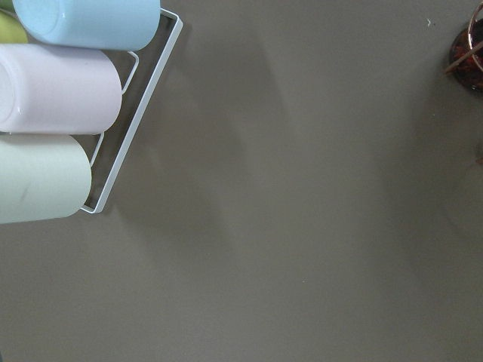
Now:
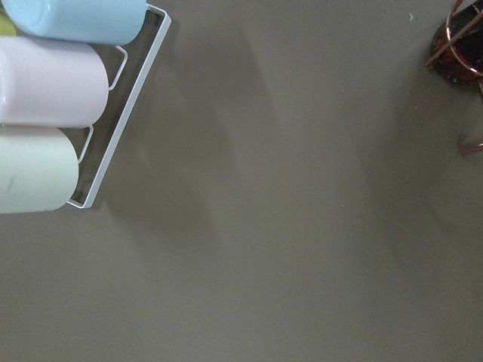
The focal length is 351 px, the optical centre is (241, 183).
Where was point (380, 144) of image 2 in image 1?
[396, 152]
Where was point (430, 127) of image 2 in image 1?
[448, 135]
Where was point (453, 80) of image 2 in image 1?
[472, 87]
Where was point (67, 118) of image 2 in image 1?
[80, 126]
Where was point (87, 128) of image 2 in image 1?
[99, 134]
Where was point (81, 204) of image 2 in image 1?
[92, 209]
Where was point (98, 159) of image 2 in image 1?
[109, 164]
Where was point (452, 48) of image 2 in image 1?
[474, 57]
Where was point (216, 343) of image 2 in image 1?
[226, 351]
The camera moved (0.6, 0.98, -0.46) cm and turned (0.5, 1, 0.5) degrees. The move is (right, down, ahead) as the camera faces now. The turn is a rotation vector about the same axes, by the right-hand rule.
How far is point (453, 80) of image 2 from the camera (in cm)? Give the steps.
Same point in image 1: (472, 87)
Lens distortion: small
Without the rotation = (472, 87) rotated by (-0.5, -1, -0.5) degrees = (462, 89)
Parallax in x = 462 - 453 = 9 px, too small to triangulate
Estimated depth ~ 32.7 cm
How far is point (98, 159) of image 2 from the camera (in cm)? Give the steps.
Same point in image 1: (109, 164)
Lens distortion: small
Without the rotation = (109, 164) rotated by (-0.5, -1, -0.5) degrees = (102, 168)
Parallax in y = 168 - 159 = 9 px, too small to triangulate
Estimated depth ~ 38.6 cm
